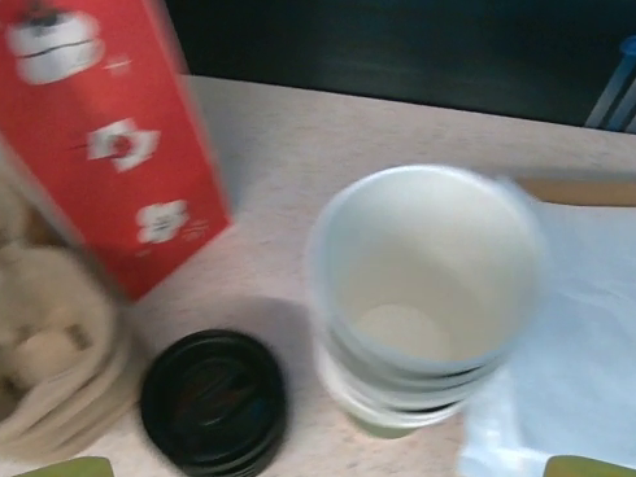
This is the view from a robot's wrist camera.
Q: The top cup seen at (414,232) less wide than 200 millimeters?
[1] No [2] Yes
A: 2
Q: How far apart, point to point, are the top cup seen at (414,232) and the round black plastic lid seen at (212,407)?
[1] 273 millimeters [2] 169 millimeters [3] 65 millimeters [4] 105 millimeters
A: 2
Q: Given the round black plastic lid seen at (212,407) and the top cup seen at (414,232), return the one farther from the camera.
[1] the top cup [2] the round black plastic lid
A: 2
